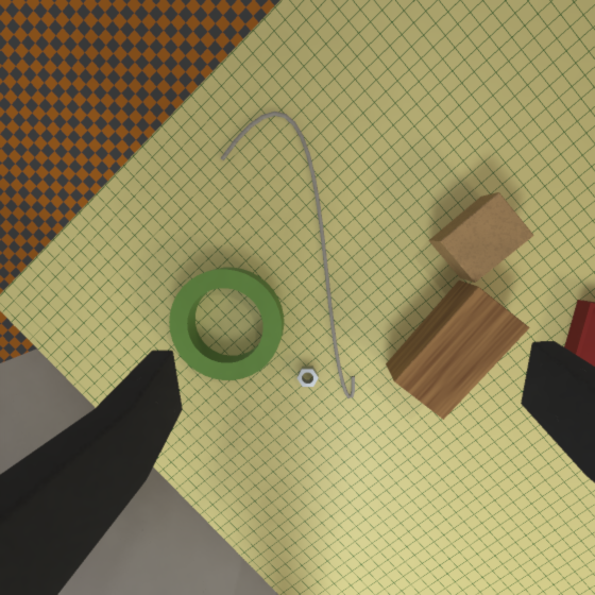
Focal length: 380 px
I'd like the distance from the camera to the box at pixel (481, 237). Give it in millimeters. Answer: 331 millimetres.
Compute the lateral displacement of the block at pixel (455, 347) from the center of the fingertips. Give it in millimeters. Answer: Right 122 millimetres.
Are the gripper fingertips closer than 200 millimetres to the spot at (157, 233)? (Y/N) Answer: N.
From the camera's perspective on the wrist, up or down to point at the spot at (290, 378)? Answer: Down.
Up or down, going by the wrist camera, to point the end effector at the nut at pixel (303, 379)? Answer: Down.
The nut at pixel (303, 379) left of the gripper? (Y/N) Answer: Y.
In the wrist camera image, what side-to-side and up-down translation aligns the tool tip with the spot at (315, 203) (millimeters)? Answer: Left 3 millimetres, up 18 millimetres.
